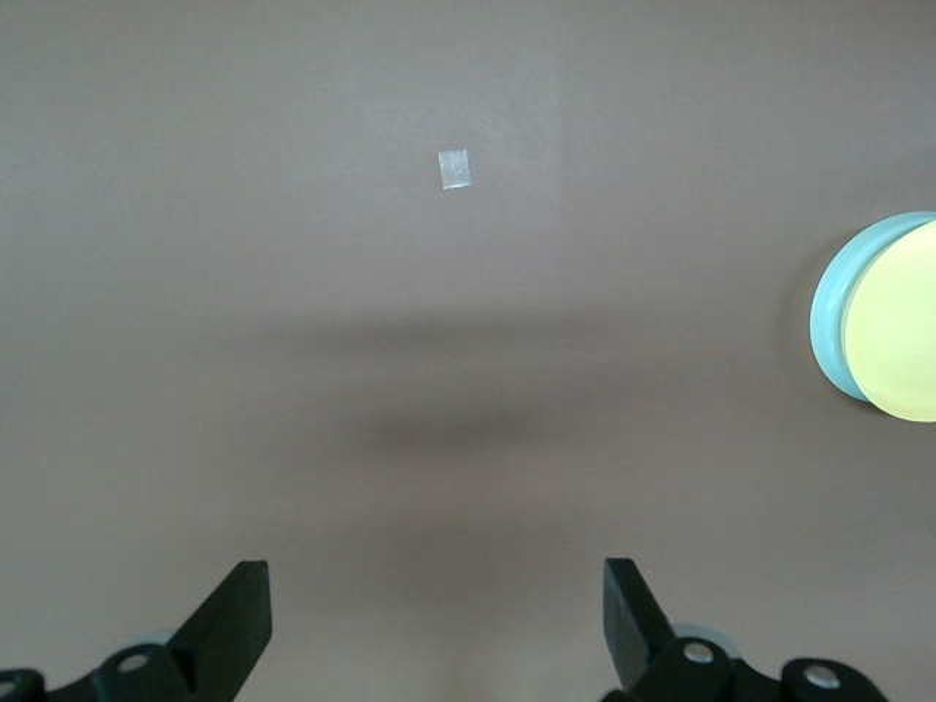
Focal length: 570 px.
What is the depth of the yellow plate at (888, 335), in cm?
51.5
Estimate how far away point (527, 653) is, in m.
0.59
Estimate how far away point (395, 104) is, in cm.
47.4
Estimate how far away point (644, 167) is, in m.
0.49
